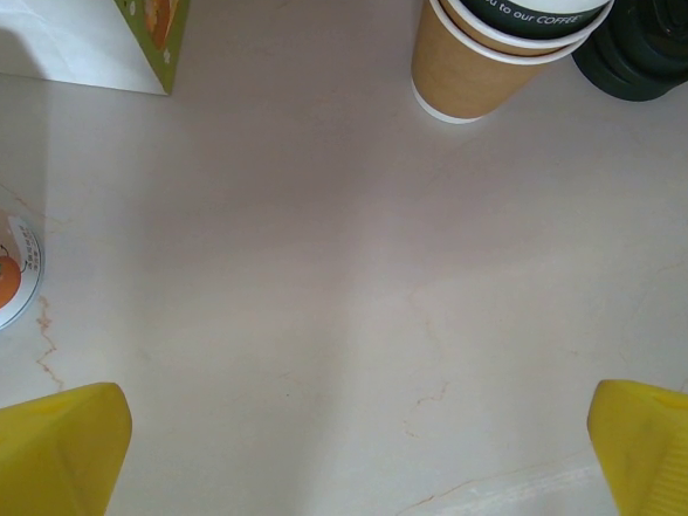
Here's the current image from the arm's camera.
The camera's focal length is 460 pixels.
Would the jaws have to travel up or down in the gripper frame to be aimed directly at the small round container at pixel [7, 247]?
Down

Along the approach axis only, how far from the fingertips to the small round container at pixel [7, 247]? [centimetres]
Approximately 13.0 cm

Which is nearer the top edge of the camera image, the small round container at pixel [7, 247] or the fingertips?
The small round container at pixel [7, 247]

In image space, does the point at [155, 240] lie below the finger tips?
No

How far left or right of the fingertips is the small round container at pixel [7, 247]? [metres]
Left: 0.172 m

